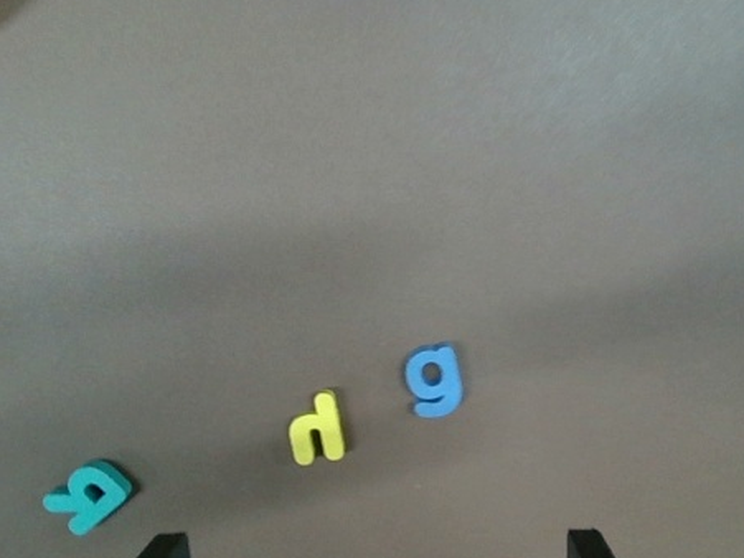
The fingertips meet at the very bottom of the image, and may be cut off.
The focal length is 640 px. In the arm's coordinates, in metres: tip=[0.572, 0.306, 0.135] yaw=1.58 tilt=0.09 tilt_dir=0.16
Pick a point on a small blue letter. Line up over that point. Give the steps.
Small blue letter: at (439, 392)
Going straight down, the gripper lands at: (392, 373)
Gap right in the image ≈ 0.022 m
Gap up in the image ≈ -0.007 m
Image right, in the arm's axes = (cos(yaw), sin(yaw)) = (cos(1.58), sin(1.58)) = (-0.009, 1.000)
Image up, in the arm's axes = (-sin(yaw), cos(yaw)) = (-1.000, -0.009)
Move = gap right × image right + gap up × image up = 0.022 × (-0.009, 1.000) + (-0.007) × (-1.000, -0.009) = (0.007, 0.022) m
Target = tip + move = (0.572, 0.306) + (0.007, 0.022) = (0.579, 0.328) m
Distance to move = √(0.007² + 0.022²) = 0.023 m
Lined up before the move (within 0.02 m)? 0.023 ≥ 0.02, so no
